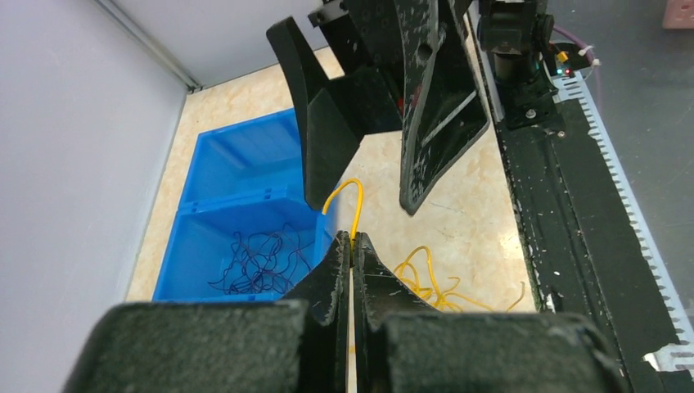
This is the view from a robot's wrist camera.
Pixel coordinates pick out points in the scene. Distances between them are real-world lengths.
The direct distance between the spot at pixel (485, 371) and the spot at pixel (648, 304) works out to 46.8 centimetres.
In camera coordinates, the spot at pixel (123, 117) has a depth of 77.4 centimetres.
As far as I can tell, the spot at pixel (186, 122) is 86.9 centimetres from the camera.
